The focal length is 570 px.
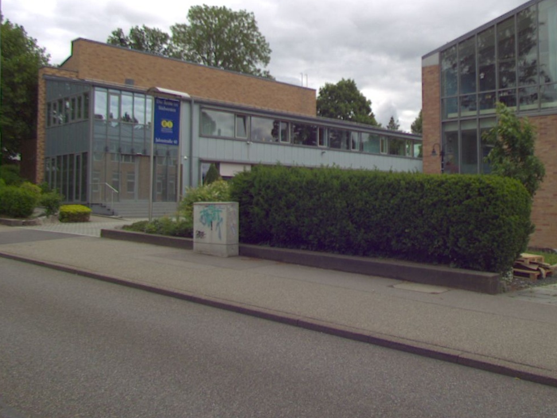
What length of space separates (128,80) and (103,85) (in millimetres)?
4189

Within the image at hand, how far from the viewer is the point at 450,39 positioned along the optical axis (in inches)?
777

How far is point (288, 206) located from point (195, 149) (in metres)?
22.3

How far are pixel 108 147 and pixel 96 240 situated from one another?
15293 millimetres

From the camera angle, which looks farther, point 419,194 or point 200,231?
point 200,231

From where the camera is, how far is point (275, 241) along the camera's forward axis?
466 inches

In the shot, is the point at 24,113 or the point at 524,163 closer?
the point at 524,163

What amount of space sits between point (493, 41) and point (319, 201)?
1298 centimetres

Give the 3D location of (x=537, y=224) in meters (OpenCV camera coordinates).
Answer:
(4.08, 0.25, 8.76)

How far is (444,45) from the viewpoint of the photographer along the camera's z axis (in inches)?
786

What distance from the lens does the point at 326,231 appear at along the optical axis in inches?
417

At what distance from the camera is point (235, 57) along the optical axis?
60919 mm

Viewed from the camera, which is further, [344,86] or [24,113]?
[344,86]

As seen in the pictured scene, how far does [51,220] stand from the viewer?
22.4 metres

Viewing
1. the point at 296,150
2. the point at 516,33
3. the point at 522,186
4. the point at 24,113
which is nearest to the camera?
the point at 522,186

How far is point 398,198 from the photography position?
30.5 feet

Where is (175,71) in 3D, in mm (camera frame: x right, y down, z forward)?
(-6674, -8786, 37581)

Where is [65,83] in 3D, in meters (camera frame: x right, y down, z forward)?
(-10.95, -6.33, 30.03)

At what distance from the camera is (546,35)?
20.2m

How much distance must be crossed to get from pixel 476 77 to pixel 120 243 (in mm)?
12890

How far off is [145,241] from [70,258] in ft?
9.99

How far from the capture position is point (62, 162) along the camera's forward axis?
30467mm

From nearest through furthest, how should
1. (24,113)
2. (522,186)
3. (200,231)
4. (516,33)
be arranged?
(522,186)
(200,231)
(516,33)
(24,113)
